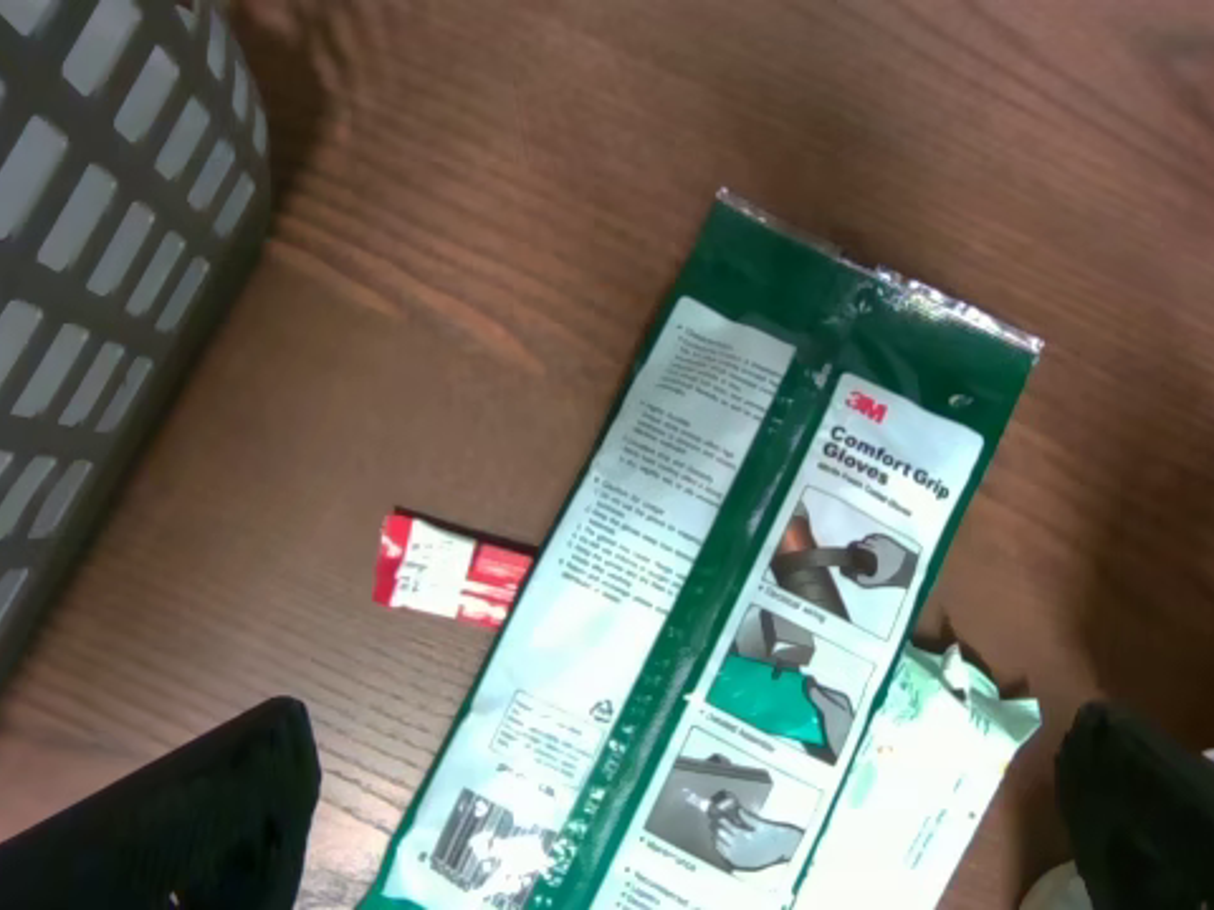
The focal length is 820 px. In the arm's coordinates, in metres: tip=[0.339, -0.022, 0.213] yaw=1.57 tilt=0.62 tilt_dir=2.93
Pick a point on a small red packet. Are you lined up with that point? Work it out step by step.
Small red packet: at (453, 570)
Spot straight below the gripper: (594, 635)
Error right in the picture: about -0.051 m
Error up in the picture: about 0.022 m
Picture right, in the arm's axes = (cos(yaw), sin(yaw)) = (cos(1.57), sin(1.57)) = (0.001, 1.000)
Picture up, in the arm's axes = (-sin(yaw), cos(yaw)) = (-1.000, 0.001)
Move = error right * picture right + error up * picture up = -0.051 * (0.001, 1.000) + 0.022 * (-1.000, 0.001) = (-0.022, -0.051) m
Goal = tip + move = (0.339, -0.022) + (-0.022, -0.051) = (0.317, -0.073) m
Length of the move = sqrt((-0.022)^2 + (-0.051)^2) = 0.056 m
Lined up (within 0.02 m)? 0.056 >= 0.02, so no
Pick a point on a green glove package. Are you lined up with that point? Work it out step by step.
Green glove package: at (633, 787)
Spot straight below the gripper: (594, 635)
Error right in the picture: about 0.015 m
Error up in the picture: about -0.052 m
Picture right, in the arm's axes = (cos(yaw), sin(yaw)) = (cos(1.57), sin(1.57)) = (0.001, 1.000)
Picture up, in the arm's axes = (-sin(yaw), cos(yaw)) = (-1.000, 0.001)
Move = error right * picture right + error up * picture up = 0.015 * (0.001, 1.000) + (-0.052) * (-1.000, 0.001) = (0.052, 0.015) m
Goal = tip + move = (0.339, -0.022) + (0.052, 0.015) = (0.391, -0.007) m
Length of the move = sqrt(0.052^2 + 0.015^2) = 0.054 m
Lined up (within 0.02 m)? 0.054 >= 0.02, so no
